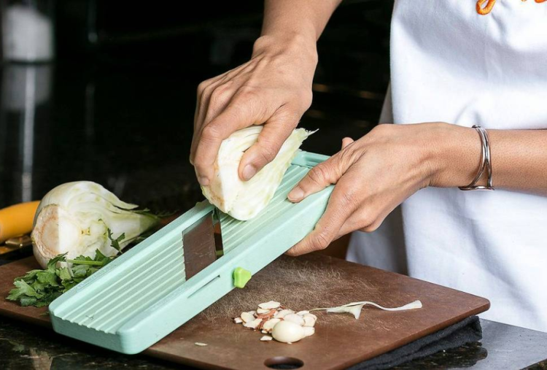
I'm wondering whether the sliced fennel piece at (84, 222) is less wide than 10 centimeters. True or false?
True
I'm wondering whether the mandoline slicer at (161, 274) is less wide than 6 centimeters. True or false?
False
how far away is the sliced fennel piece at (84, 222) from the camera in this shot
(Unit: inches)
47.5 inches
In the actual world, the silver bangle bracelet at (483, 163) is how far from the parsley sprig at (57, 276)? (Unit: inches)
15.6 inches
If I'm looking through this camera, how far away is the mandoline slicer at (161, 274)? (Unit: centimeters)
110.3 centimeters
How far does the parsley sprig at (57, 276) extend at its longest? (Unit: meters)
0.114 meters
